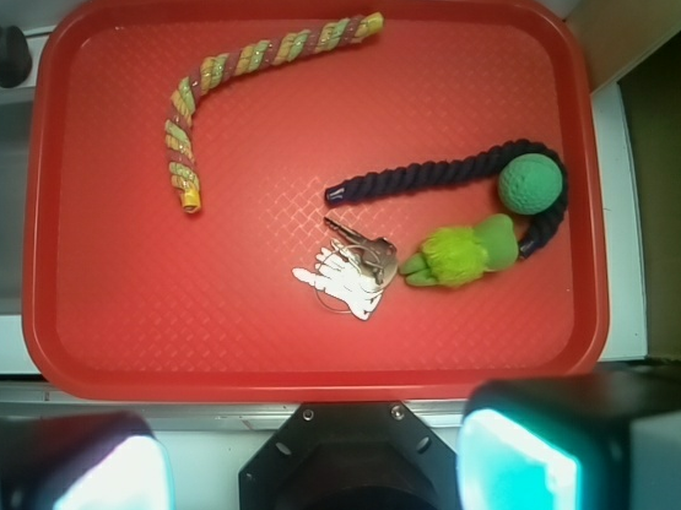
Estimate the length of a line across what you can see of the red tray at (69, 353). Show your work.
Actual size ~ 40.6 cm
Edges: (27, 199), (599, 199)
Apparent size = 599 - 27 = 572 px
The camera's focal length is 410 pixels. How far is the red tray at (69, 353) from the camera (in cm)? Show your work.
Distance from the camera = focal length * actual size / apparent size = 410 * 40.6 / 572 = 29.1 cm
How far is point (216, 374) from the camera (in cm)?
28.0
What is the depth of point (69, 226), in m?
0.28
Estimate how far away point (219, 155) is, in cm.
28.9
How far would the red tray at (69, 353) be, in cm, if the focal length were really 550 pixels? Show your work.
Distance from the camera = focal length * actual size / apparent size = 550 * 40.6 / 572 = 39.0 cm
